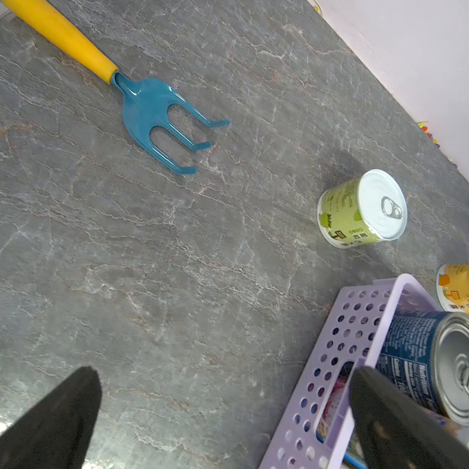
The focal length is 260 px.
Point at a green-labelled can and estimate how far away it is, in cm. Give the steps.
Location: (361, 210)
Opposite edges: (355, 179), (367, 243)
Size in the image = sqrt((367 - 355)^2 + (243 - 179)^2) = 65 px
Actual size: about 6.8 cm
Depth = focal length * actual size / size in the image = 260 * 6.8 / 65 = 27.2 cm
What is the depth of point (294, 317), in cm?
29.2
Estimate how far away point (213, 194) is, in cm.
28.0
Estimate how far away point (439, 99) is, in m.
0.443
